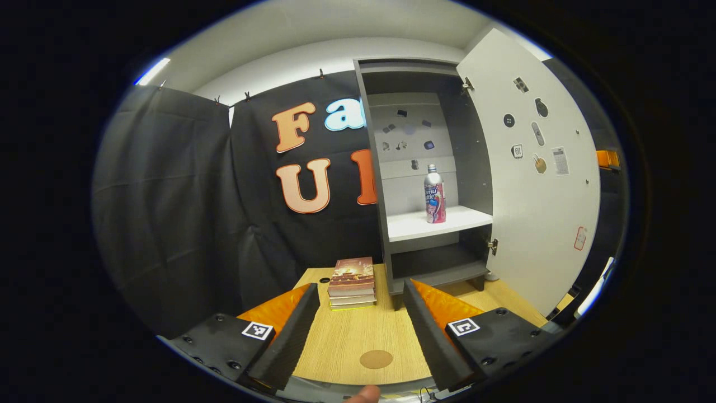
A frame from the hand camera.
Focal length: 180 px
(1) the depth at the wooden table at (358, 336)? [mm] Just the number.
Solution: 432
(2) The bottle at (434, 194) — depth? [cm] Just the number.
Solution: 50.8
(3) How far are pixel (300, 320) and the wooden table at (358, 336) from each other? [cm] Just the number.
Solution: 52.1
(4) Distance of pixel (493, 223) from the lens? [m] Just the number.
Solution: 0.454
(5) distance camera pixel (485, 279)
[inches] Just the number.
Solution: 22.3
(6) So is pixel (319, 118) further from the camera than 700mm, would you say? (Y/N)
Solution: Y
